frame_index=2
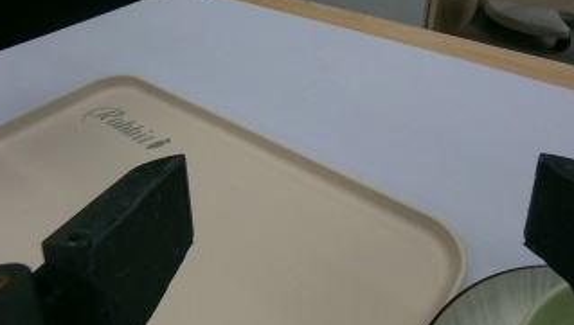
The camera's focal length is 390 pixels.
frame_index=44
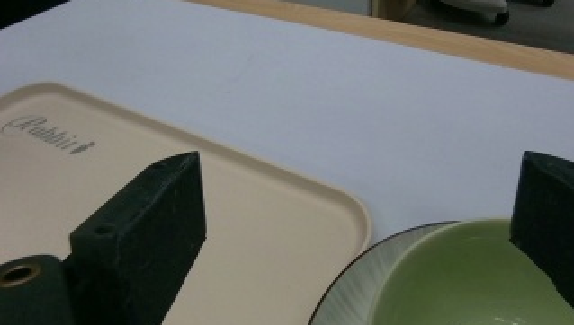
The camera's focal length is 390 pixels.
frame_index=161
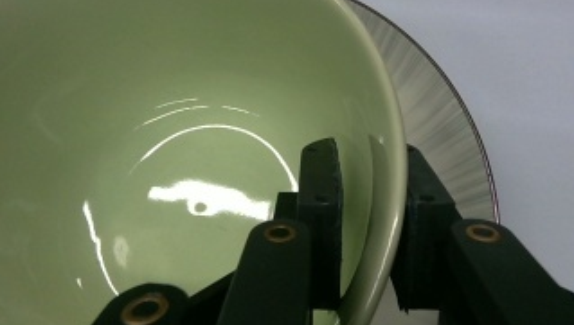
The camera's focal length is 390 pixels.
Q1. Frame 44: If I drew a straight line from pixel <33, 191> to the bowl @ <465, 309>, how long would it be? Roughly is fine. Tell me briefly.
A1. Close to 304 mm.

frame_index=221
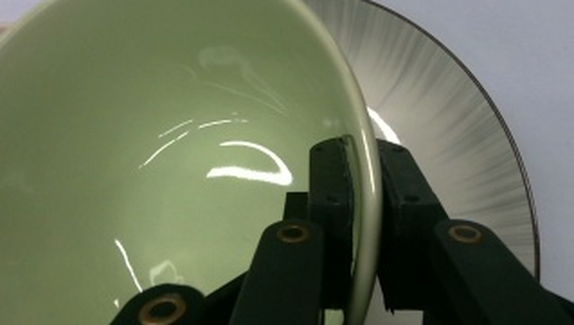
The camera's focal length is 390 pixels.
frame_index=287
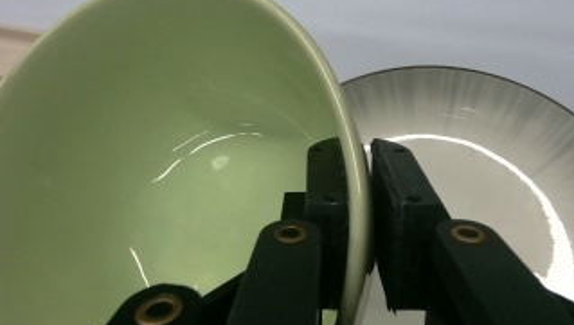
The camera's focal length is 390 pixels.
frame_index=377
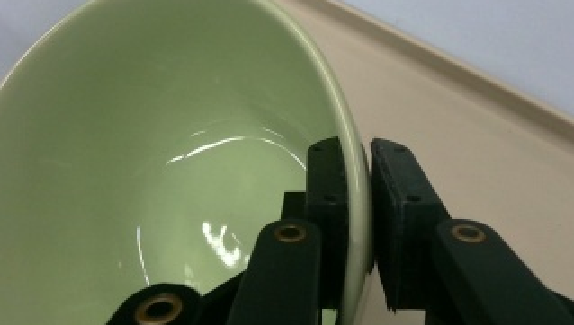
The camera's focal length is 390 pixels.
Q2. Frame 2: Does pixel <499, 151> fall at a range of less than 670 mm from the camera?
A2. yes

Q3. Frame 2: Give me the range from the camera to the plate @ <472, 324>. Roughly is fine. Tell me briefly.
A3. 179 mm.

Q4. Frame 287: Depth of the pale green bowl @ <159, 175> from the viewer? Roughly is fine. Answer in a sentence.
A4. I'd estimate 138 mm.

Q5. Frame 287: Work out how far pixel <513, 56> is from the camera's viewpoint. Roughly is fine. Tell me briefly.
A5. Estimated at 202 mm.

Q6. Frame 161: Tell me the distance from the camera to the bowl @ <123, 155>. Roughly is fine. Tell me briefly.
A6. Approximately 129 mm.

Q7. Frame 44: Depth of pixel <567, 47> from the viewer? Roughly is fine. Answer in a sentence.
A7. The camera is 1368 mm from pixel <567, 47>.

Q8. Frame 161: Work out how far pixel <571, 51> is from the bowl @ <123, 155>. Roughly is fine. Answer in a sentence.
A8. I'd say 167 mm.

